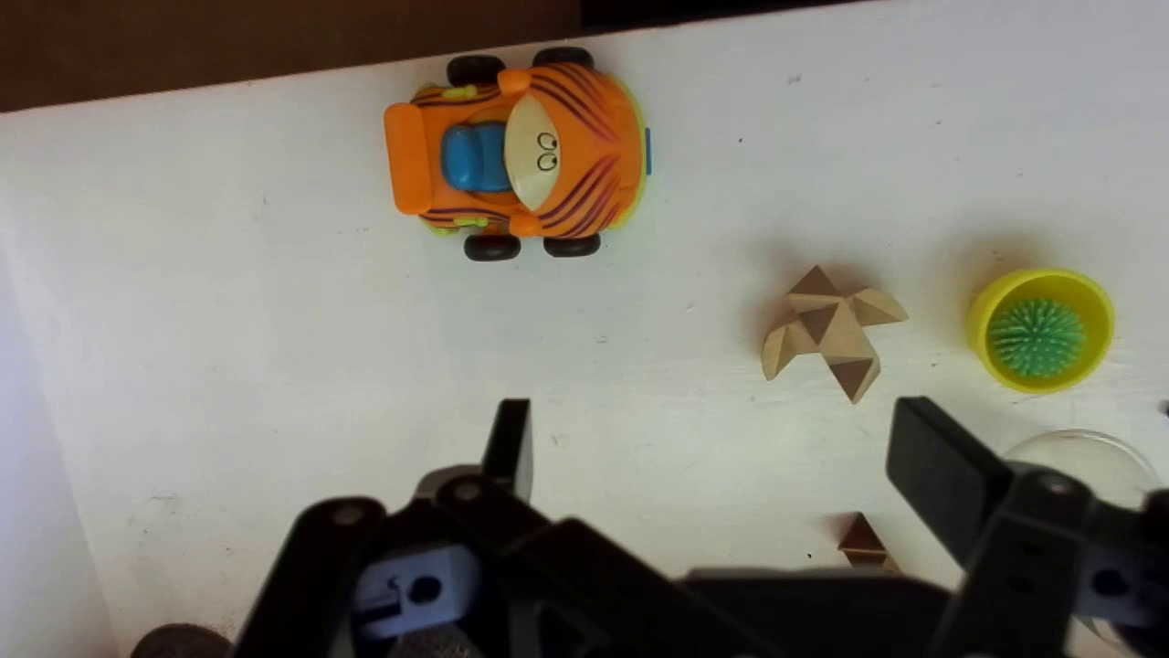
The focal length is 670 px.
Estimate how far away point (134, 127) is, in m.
0.394
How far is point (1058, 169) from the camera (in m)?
0.326
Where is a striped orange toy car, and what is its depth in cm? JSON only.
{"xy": [521, 154], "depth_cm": 31.2}
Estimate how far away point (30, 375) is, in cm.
44.1
